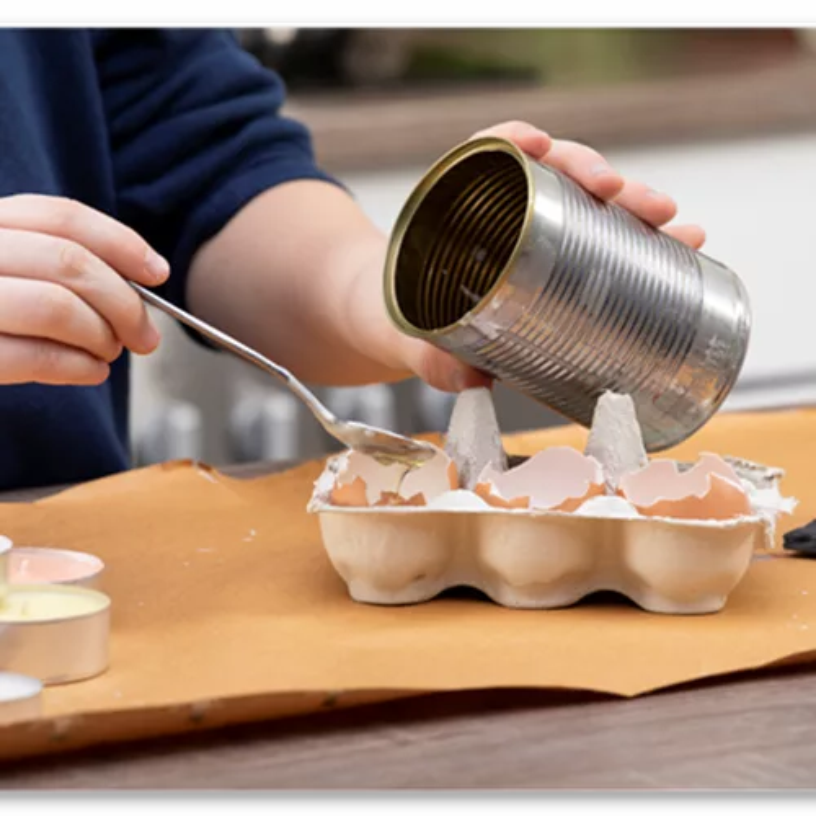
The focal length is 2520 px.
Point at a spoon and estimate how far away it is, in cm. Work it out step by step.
Pixel: (323, 416)
Edge pixels: (131, 283), (418, 465)
Span in pixels = sqrt((418 - 131)^2 + (465 - 283)^2) = 340 px
Physical span ≈ 10.2 cm
Distance = focal length * physical span / span in pixels = 2520 * 10.2 / 340 = 75.6 cm
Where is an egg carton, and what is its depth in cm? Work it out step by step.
Pixel: (547, 519)
Edge pixels: (309, 510), (792, 510)
Span in pixels = 792 - 309 = 483 px
Physical span ≈ 13.9 cm
Distance = focal length * physical span / span in pixels = 2520 * 13.9 / 483 = 72.5 cm
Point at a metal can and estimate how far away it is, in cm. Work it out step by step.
Pixel: (563, 294)
Edge pixels: (400, 212), (733, 379)
Span in pixels = sqrt((733 - 400)^2 + (379 - 212)^2) = 373 px
Physical span ≈ 11.2 cm
Distance = focal length * physical span / span in pixels = 2520 * 11.2 / 373 = 75.7 cm
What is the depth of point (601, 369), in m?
0.752
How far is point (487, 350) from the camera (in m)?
0.743
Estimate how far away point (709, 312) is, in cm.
76.2
